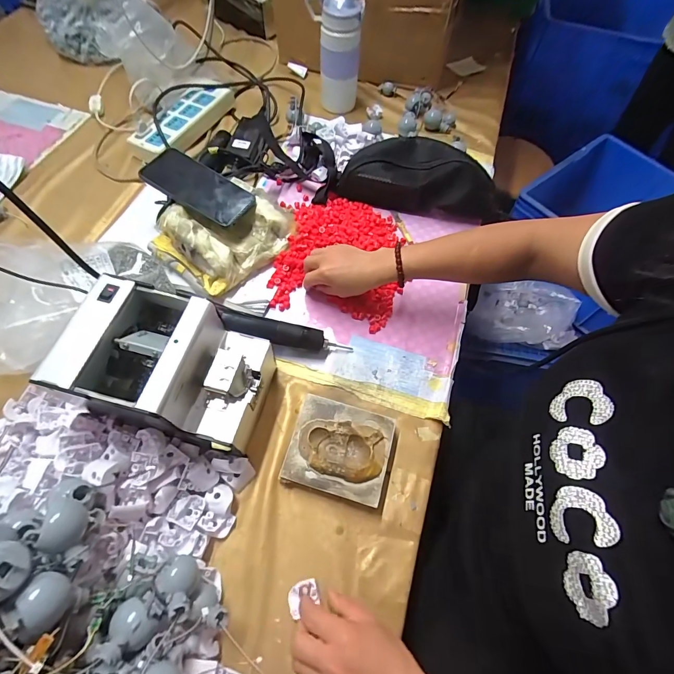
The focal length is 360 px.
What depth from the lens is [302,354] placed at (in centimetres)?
50.4

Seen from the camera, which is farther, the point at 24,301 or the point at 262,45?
the point at 262,45

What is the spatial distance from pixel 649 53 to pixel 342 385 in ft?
6.534

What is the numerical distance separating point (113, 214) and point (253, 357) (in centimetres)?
46.2

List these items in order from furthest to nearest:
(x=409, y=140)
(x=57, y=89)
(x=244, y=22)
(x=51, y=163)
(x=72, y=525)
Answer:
1. (x=244, y=22)
2. (x=57, y=89)
3. (x=51, y=163)
4. (x=409, y=140)
5. (x=72, y=525)

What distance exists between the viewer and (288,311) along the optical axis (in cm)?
55.3

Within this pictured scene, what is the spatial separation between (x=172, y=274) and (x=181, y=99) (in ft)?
1.547

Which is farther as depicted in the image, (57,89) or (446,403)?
(57,89)

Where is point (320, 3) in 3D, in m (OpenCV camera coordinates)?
(-0.033, -0.676, 0.738)

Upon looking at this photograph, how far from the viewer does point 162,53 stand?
78.2 centimetres

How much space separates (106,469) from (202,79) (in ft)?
2.912

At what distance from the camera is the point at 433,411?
48.2 cm

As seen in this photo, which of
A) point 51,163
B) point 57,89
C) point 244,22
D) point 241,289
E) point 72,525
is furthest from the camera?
point 244,22

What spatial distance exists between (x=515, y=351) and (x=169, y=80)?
109.8 centimetres

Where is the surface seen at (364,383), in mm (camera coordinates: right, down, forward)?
(37, 63, 496)

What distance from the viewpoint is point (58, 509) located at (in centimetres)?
29.3

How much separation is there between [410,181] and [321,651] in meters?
0.642

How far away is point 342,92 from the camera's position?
0.872 metres

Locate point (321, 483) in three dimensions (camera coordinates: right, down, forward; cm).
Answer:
(-1.8, 16.6, 41.3)

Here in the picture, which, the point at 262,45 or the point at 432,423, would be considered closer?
the point at 432,423

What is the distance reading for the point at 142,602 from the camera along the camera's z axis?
306mm

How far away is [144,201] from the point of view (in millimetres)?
625

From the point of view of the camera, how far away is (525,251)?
431 millimetres
